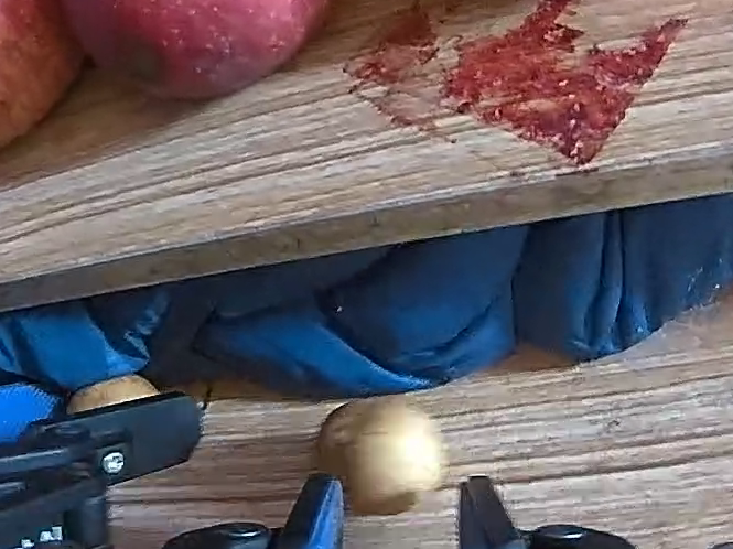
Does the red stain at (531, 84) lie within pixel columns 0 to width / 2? No.
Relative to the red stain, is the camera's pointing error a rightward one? No.
